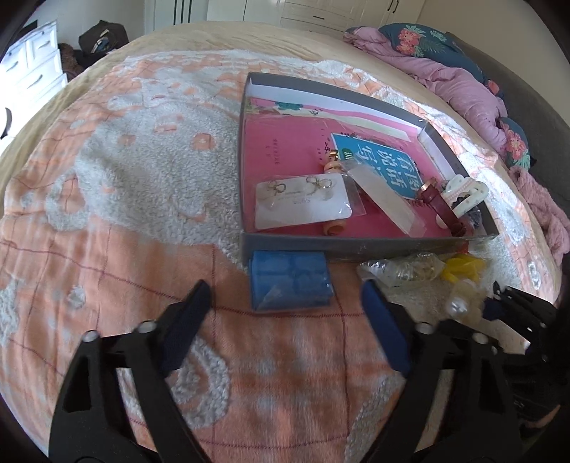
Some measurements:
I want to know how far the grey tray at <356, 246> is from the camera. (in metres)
approx. 0.126 metres
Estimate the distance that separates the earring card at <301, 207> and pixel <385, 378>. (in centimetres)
approx. 13.0 centimetres
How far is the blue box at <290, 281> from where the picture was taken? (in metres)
approx. 0.110 metres
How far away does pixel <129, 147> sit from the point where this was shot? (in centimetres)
approx. 16.6 centimetres
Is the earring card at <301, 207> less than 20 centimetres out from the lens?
yep
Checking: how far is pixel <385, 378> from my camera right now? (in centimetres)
approx. 10.8 centimetres
